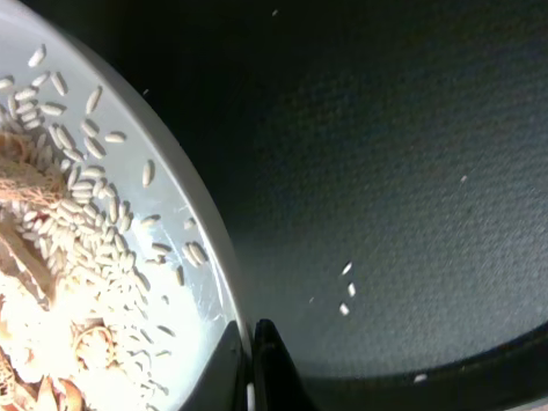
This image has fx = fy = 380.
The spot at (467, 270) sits 7.4 inches from the camera.
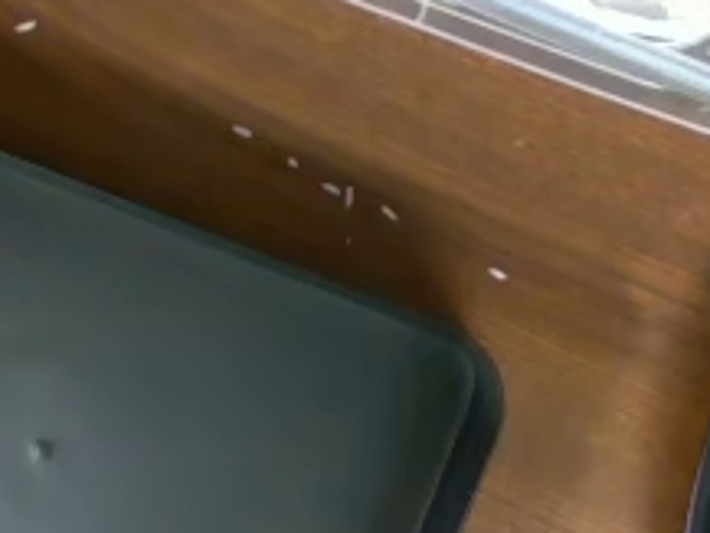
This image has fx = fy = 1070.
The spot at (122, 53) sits 14.1 inches from the camera.
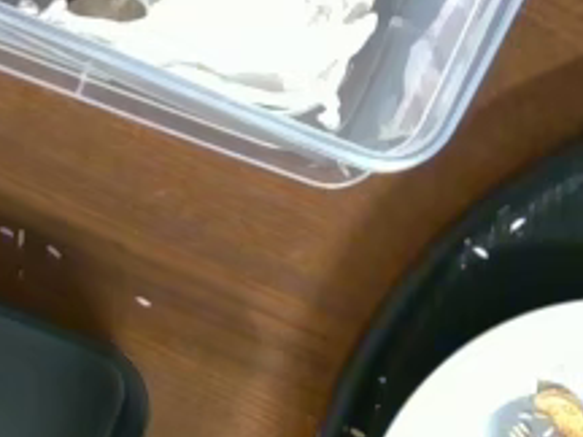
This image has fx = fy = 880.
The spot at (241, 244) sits 13.7 inches from the camera.
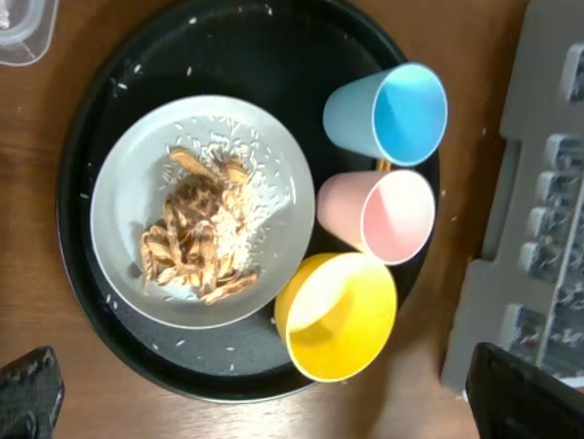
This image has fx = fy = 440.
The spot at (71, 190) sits 11.6 inches from the camera.
